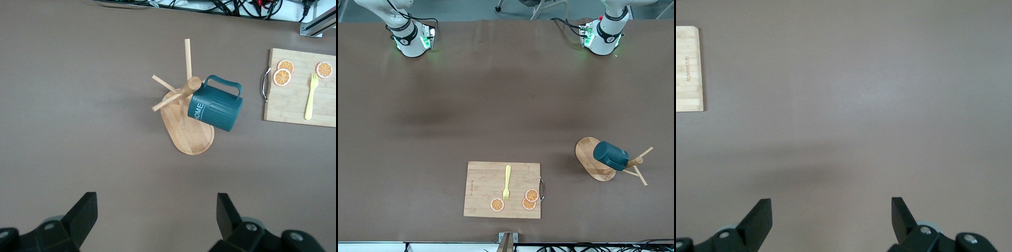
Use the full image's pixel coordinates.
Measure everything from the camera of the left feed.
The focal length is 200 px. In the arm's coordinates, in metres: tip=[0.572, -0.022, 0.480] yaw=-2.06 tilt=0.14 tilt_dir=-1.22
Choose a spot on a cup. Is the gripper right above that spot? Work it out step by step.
Cup: at (215, 108)
Spot straight below the gripper: (152, 150)
Error right in the picture ~ 0.124 m
Error up in the picture ~ 0.102 m
Picture right, in the arm's axes = (cos(yaw), sin(yaw)) = (cos(-2.06), sin(-2.06)) = (-0.470, -0.883)
Picture up, in the arm's axes = (-sin(yaw), cos(yaw)) = (0.883, -0.470)
Move = error right * picture right + error up * picture up = 0.124 * (-0.470, -0.883) + 0.102 * (0.883, -0.470) = (0.032, -0.157) m
Goal = tip + move = (0.572, -0.022) + (0.032, -0.157) = (0.604, -0.179) m
Length of the move = sqrt(0.032**2 + (-0.157)**2) = 0.160 m
Lined up (within 0.02 m)? 0.160 >= 0.02, so no
